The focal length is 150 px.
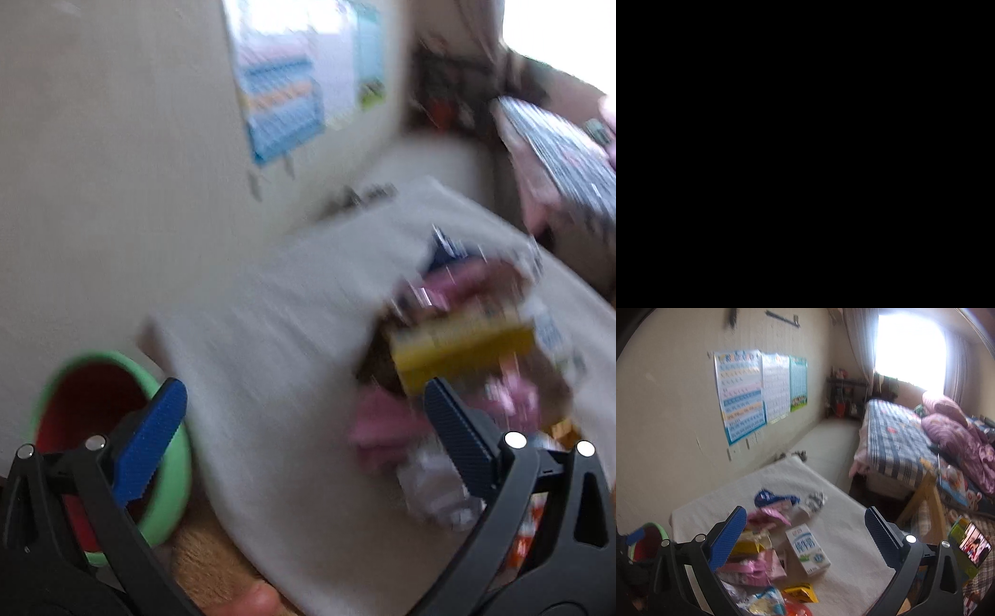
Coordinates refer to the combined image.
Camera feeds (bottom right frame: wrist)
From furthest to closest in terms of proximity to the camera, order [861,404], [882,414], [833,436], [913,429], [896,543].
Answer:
[861,404] → [833,436] → [882,414] → [913,429] → [896,543]

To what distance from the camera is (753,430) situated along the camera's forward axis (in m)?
0.966

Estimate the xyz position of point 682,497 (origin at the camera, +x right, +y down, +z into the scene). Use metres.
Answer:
(-0.642, 0.155, 0.540)

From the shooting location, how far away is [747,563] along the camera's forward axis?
209 millimetres

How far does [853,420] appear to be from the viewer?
237.2cm

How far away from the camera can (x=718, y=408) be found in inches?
25.33

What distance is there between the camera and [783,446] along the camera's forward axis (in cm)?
139.7

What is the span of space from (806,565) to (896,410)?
179.1 cm

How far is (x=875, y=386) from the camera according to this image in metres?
2.033

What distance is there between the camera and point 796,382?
1.291m

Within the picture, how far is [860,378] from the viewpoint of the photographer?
2.098m

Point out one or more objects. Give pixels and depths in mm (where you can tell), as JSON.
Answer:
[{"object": "blue wrapper", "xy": [770, 497], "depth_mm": 364}, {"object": "orange packet", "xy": [802, 595]}, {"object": "milk carton", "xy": [807, 547], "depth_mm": 263}, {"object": "white cloth", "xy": [836, 497], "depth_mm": 415}, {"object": "bed", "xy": [900, 441], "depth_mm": 642}]

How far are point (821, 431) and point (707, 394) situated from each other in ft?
5.148

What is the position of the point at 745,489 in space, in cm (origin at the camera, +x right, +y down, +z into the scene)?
(-19.7, 6.9, 44.3)

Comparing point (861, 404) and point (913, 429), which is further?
point (861, 404)

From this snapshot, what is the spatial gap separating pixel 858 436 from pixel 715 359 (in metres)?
1.774

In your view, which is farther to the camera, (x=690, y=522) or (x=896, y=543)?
(x=690, y=522)

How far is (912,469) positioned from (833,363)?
2526 millimetres
